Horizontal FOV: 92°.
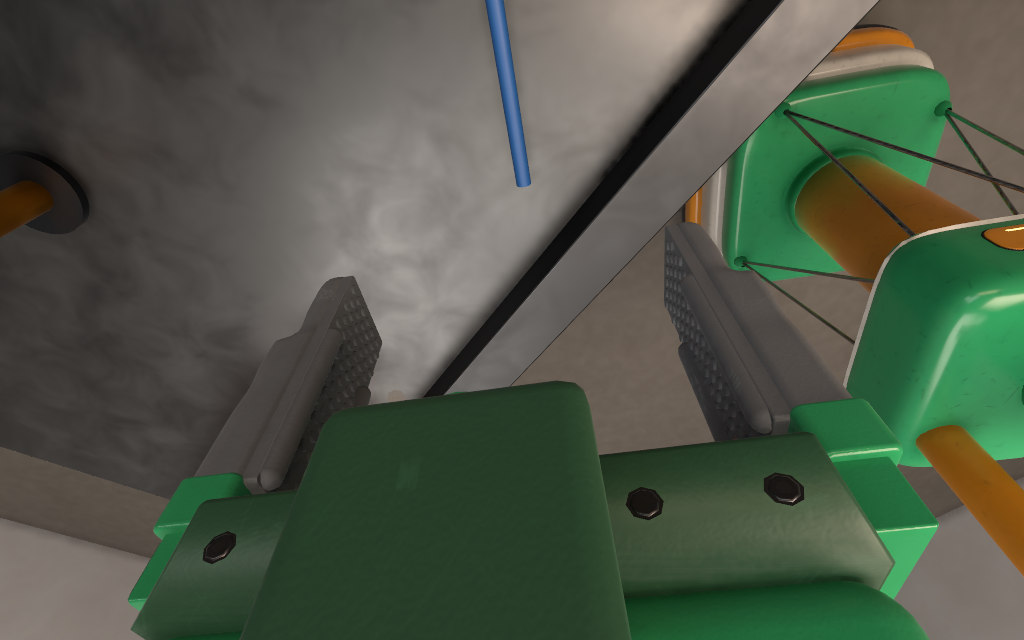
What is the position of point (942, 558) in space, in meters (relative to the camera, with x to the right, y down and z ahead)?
(1.876, 1.039, 2.158)

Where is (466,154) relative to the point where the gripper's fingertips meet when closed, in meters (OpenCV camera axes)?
(-0.036, -0.121, 0.233)

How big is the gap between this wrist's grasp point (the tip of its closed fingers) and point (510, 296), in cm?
30.2

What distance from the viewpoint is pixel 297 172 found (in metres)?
0.399

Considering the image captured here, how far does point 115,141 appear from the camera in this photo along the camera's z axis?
0.384 meters

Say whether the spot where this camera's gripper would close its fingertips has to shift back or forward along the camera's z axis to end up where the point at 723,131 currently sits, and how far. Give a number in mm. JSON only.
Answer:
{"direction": "forward", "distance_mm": 185}

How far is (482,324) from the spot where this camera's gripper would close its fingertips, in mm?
335

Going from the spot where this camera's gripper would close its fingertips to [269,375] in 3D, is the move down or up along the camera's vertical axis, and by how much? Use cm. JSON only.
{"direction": "down", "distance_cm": 2.3}

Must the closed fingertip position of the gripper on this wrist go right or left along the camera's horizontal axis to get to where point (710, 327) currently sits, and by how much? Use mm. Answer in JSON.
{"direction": "right", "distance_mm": 43}

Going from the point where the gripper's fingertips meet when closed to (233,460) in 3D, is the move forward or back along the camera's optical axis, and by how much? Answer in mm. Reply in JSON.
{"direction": "back", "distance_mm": 60}

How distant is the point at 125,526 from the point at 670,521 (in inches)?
116.28

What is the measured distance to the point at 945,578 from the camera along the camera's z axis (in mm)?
2119

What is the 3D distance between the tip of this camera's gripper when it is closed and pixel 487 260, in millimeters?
295

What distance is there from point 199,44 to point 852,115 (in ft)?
3.391

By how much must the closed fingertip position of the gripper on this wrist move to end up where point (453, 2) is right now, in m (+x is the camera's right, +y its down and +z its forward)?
(-0.039, -0.202, 0.173)

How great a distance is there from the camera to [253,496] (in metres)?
0.078

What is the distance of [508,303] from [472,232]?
73 millimetres

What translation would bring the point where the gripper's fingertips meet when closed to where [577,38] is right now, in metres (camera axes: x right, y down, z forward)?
(0.045, -0.185, 0.186)

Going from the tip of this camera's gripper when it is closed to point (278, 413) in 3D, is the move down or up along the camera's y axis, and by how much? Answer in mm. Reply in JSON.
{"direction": "down", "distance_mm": 31}

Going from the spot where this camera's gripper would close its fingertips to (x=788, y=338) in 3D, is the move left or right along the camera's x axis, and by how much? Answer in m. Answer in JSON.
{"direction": "right", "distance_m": 0.055}
